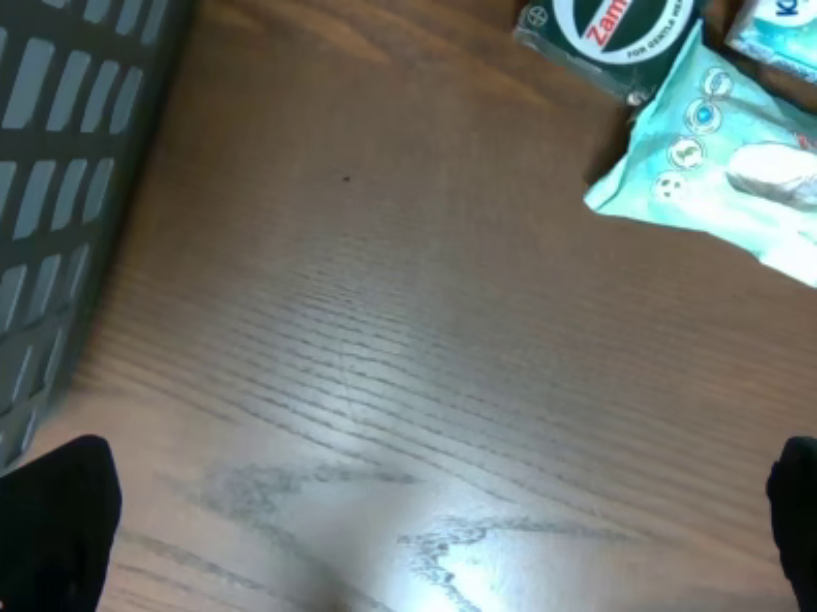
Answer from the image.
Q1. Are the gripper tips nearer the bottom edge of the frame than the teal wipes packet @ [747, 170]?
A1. Yes

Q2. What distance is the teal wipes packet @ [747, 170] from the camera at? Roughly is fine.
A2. 27 cm

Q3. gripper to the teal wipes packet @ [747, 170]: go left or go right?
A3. Right

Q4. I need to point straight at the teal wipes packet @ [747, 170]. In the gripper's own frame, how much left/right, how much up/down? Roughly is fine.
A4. 13 cm to the right, then 2 cm down

